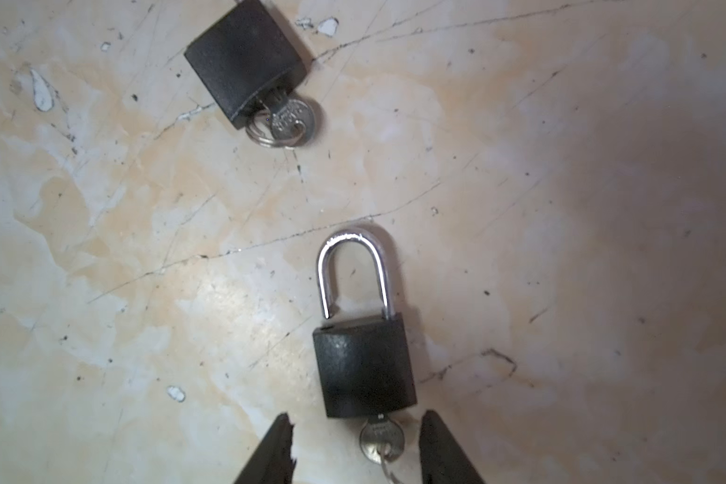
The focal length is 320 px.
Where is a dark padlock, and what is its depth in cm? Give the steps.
Pixel: (248, 65)
Endpoints: (202, 81), (278, 26)
Apparent size = sqrt((278 - 202)^2 + (81 - 26)^2) = 94 px
Real size ≈ 3.1 cm
Distance from the camera = focal length * real size / apparent size = 320 * 3.1 / 94 = 10.6 cm
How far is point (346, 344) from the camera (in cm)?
10.4
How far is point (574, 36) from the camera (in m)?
0.10
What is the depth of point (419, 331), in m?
0.11
